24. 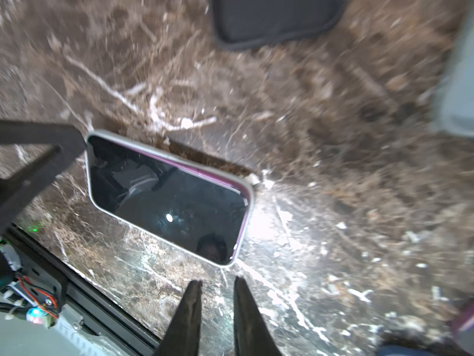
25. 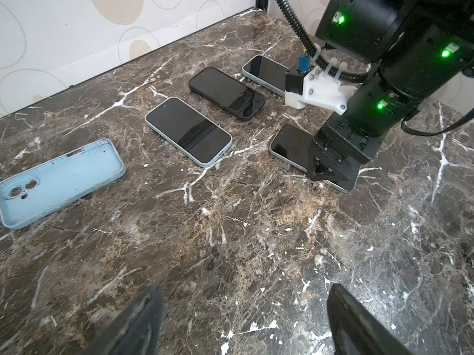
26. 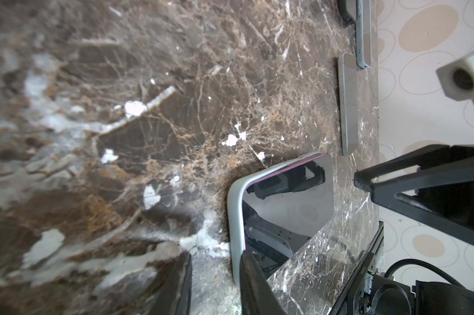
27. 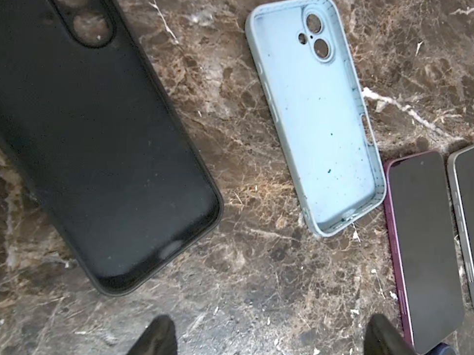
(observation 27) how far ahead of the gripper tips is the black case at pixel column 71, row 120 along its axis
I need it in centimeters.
Close to 8.8 centimetres.
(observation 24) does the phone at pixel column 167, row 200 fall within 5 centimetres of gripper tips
No
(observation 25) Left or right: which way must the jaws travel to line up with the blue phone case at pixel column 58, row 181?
Left, as far as I can tell.
